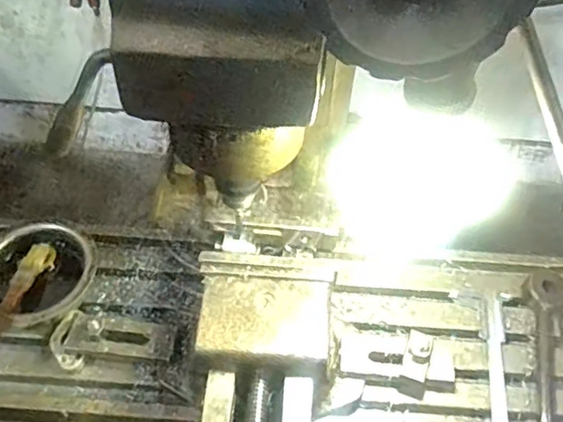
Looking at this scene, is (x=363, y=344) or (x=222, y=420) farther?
(x=363, y=344)

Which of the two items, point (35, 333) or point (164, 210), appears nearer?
point (35, 333)

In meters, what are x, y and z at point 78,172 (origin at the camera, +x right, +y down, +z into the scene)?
(-0.691, -0.131, 1.965)

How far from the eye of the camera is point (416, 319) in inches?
26.69

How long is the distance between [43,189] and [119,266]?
1368 millimetres

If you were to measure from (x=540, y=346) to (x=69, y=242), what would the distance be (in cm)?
54.8

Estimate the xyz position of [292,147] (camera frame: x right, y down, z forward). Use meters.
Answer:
(0.008, -0.047, 0.431)

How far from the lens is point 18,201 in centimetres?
190.6

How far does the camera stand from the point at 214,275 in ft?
1.840

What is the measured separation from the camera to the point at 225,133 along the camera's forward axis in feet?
1.300

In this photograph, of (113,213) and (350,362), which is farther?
(113,213)

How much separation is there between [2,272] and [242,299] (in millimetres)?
311

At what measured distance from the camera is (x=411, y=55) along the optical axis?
28.0 cm

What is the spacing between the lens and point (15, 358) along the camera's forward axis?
633mm

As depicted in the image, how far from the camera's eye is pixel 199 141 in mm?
404

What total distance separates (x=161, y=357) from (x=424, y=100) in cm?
39.7

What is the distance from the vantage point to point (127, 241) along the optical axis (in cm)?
72.6

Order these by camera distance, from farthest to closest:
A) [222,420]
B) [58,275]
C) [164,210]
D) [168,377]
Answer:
[164,210], [58,275], [168,377], [222,420]

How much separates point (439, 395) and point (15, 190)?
1.698 metres

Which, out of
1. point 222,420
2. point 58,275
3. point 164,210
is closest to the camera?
point 222,420

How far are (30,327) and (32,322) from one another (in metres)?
0.030

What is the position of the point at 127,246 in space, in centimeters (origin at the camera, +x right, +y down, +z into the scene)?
(-19.1, 4.5, 72.0)

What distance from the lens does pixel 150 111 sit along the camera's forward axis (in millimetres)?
350
